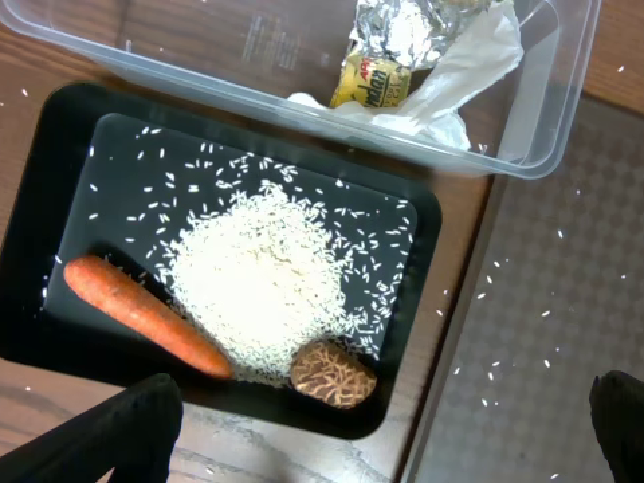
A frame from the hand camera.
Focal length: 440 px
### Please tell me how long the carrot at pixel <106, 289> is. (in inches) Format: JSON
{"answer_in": 5.3}

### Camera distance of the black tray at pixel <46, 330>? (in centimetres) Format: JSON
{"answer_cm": 31.7}

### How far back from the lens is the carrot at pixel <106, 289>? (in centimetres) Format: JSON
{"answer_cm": 29.8}

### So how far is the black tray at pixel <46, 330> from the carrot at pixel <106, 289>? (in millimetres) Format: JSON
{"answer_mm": 69}

